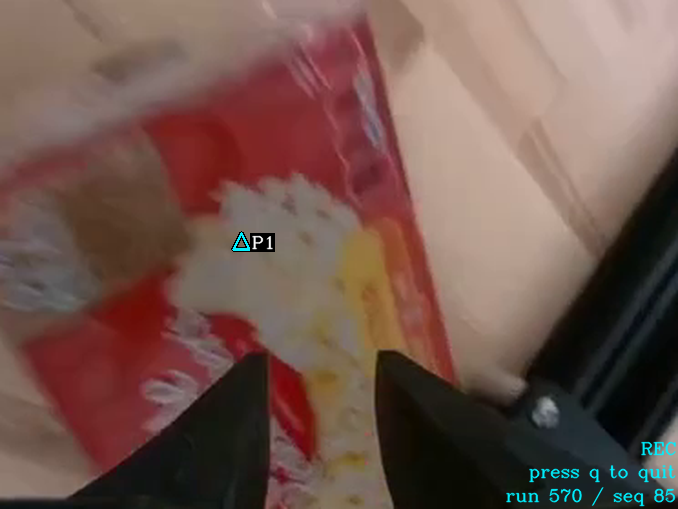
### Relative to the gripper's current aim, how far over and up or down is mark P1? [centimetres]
Left: 1.7 cm; up: 1.6 cm.

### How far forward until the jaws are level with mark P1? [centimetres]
2.8 cm.

